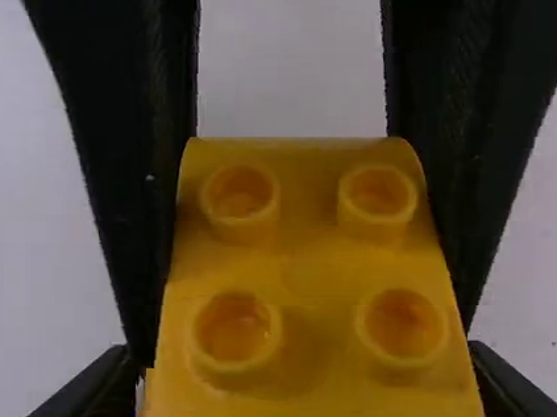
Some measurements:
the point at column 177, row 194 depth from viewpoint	68 millimetres
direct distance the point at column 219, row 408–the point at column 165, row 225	21 millimetres
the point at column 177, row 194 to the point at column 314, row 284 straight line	22 millimetres
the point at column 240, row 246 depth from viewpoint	63 millimetres
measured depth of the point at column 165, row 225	61 millimetres
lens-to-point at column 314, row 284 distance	60 millimetres
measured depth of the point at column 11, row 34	181 millimetres
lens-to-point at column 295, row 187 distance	68 millimetres
